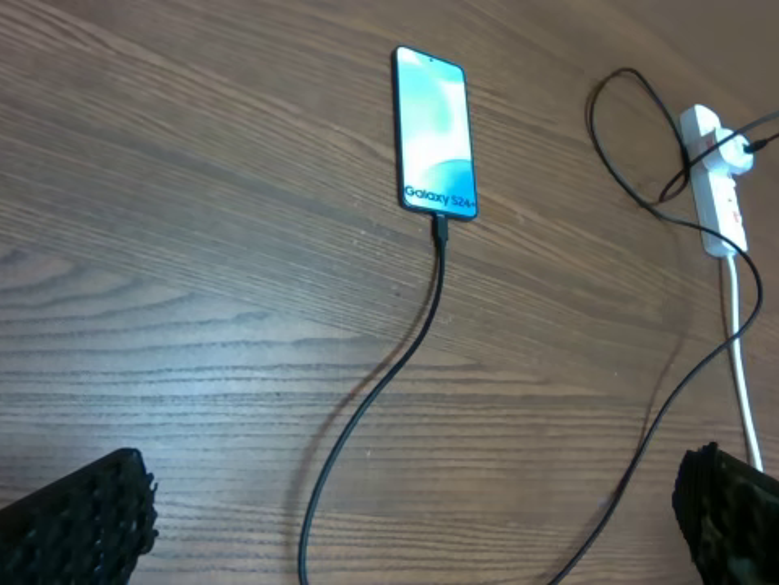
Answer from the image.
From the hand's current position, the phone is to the right.
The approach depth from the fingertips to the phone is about 41 cm.
